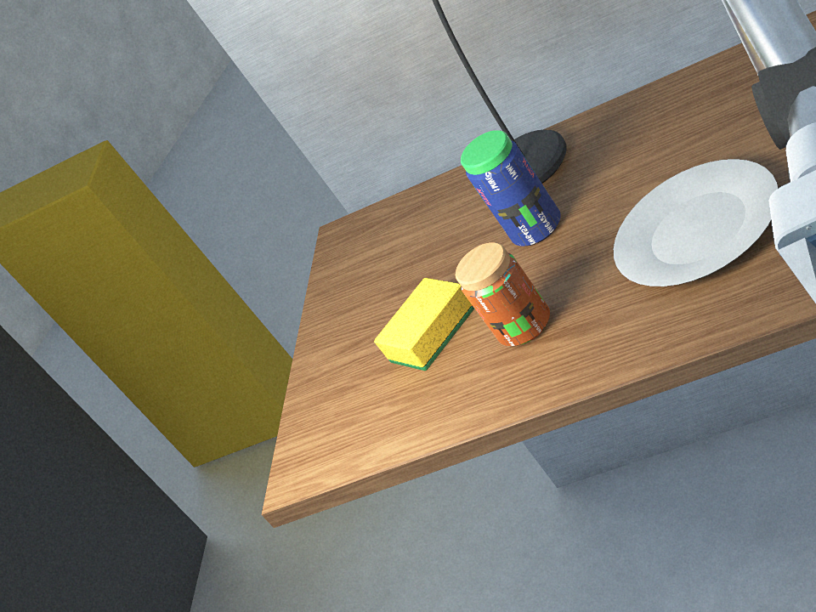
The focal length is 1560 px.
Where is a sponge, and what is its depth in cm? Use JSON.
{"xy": [424, 324], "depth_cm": 185.6}
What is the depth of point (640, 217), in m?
1.824
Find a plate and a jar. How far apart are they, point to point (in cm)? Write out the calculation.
Plate: at (694, 223), depth ≈ 177.4 cm
Jar: at (510, 188), depth ≈ 186.5 cm
Gap across the image ≈ 20.9 cm
Depth gap = 186.5 − 177.4 = 9.1 cm
Total distance = √(gap across the image² + depth gap²) = √(20.9² + 9.1²) = 22.8 cm
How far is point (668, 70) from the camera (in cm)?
217.0
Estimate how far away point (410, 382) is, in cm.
186.0
